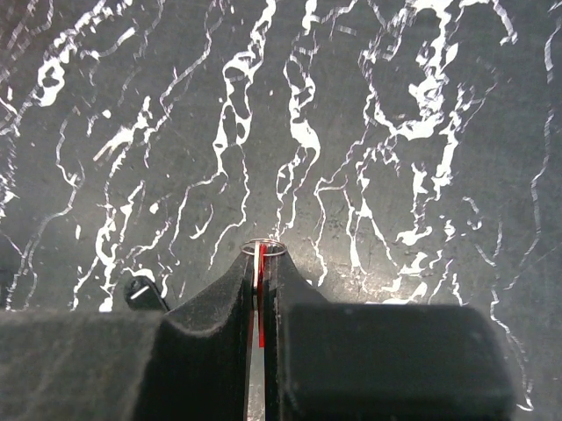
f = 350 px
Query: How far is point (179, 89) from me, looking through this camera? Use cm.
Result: Point (179, 89) sits about 27.0 cm away.
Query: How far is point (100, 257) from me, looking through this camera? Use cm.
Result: Point (100, 257) sits about 24.6 cm away.
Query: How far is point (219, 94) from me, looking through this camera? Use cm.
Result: Point (219, 94) sits about 26.6 cm away.
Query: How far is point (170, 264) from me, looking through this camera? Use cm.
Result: Point (170, 264) sits about 24.0 cm away.
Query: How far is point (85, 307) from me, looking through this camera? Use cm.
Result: Point (85, 307) sits about 23.8 cm away.
